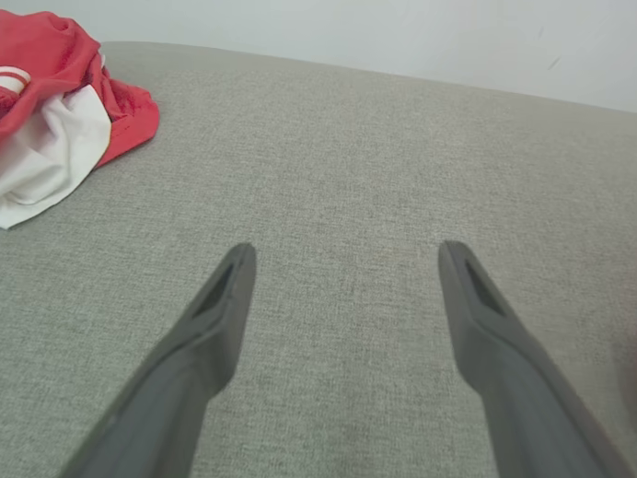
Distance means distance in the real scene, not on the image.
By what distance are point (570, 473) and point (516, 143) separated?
0.319 meters

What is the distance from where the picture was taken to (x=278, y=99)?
0.364m

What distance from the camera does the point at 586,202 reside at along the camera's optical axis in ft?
0.910

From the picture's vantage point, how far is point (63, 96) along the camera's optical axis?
11.33 inches

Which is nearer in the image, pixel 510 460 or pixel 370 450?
pixel 510 460

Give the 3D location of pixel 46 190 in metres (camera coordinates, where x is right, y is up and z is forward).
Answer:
(-0.145, 0.026, 0.242)

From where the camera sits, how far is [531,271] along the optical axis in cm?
22.9

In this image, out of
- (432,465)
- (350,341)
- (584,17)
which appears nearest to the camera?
(432,465)

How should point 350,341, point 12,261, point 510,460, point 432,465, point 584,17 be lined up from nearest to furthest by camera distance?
point 510,460, point 432,465, point 350,341, point 12,261, point 584,17

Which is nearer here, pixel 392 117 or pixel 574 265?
pixel 574 265

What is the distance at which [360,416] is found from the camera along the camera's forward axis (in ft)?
0.576

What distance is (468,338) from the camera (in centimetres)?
8.2

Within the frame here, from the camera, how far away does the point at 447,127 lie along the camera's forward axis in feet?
1.126

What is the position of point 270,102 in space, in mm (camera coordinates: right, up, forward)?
(-38, 108, 356)

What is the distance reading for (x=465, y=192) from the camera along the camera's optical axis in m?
0.274

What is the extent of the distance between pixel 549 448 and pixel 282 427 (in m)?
0.129

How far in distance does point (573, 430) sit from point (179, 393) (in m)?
0.059

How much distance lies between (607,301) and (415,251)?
0.331 ft

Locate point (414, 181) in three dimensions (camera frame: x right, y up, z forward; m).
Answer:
(0.061, 0.036, 0.278)

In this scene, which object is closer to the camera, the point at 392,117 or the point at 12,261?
the point at 12,261

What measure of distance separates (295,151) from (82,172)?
12.7cm

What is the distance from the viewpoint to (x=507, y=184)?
0.931 feet

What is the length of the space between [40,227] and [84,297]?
0.185ft
